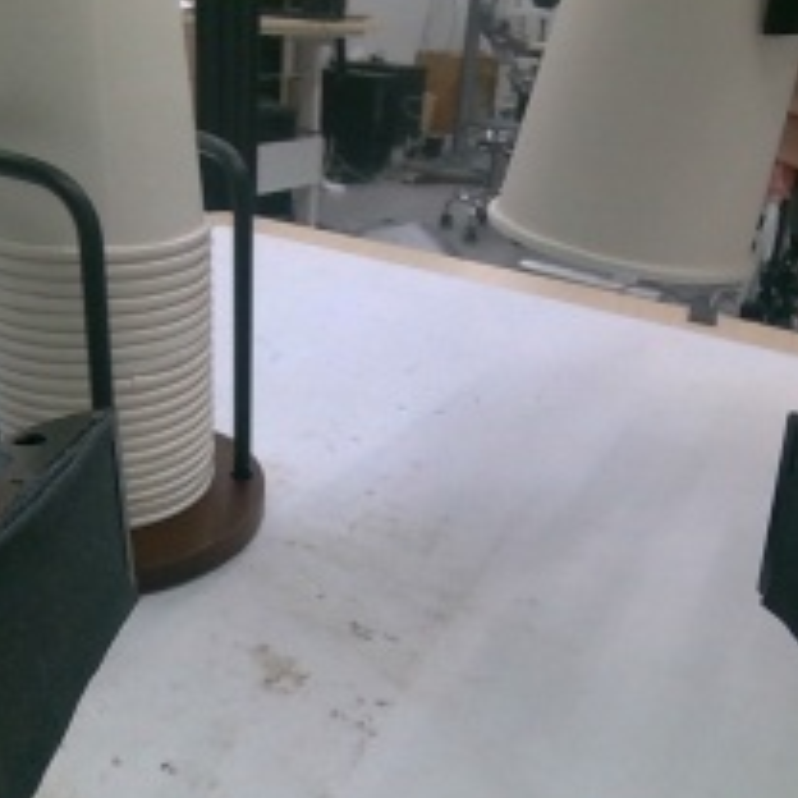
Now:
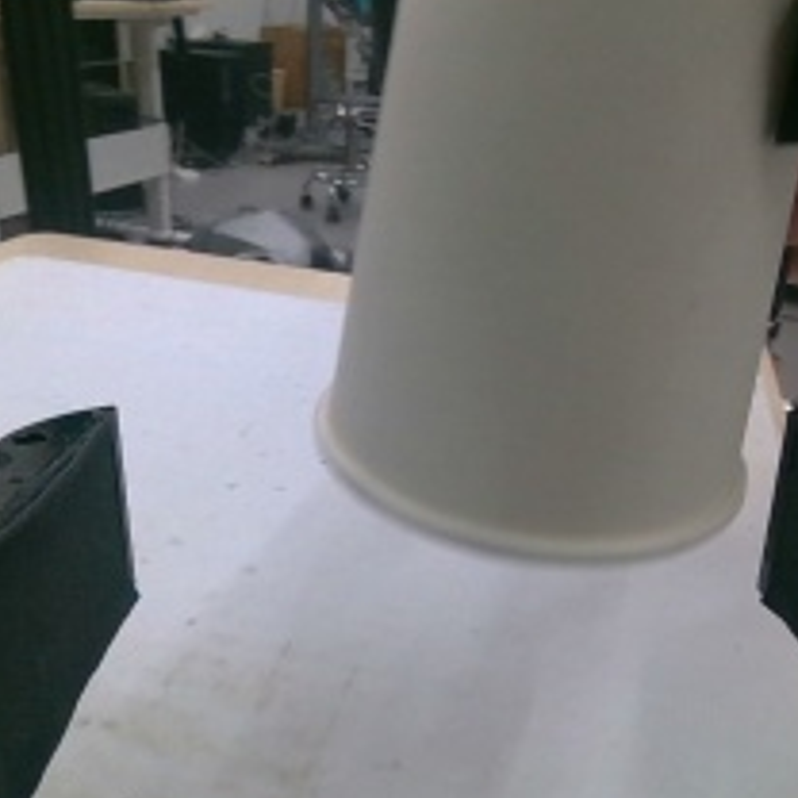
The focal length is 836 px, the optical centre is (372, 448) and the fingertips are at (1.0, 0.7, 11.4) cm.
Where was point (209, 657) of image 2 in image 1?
[384, 516]
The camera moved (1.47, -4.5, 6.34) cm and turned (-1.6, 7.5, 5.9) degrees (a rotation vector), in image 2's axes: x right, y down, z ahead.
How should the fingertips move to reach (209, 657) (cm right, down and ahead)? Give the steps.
Match in image 1: (384, 516)
Lens distortion: small
Without the rotation = (384, 516) rotated by (1.6, -7.5, -5.9) degrees = (280, 497)
Shift in y = 497 - 657 = -160 px
Pixels from centre = 497 - 448 = 49 px
Depth = (focal length · move down - pixels from centre · move ahead) / shift = (836 · (-4.5) - 49 · 6.34) / (-160) = (-3762 - 310.66) / (-160) = -4072.66 / (-160) = 25.5 cm
Right of the camera = (x - centre x) · depth / focal length = (209 - 372) · 25.5 / 836 = -5.0 cm
Down from the camera = (y - centre y) · depth / focal length = (657 - 448) · 25.5 / 836 = 6.4 cm
From the fingertips = (right, down, depth) - fingertips = (-5.0, 6.4, 25.5) - (1.0, 0.7, 11.4) = (-6.0, 5.7, 14.1) cm
Would the fingertips close on that exact spot? no
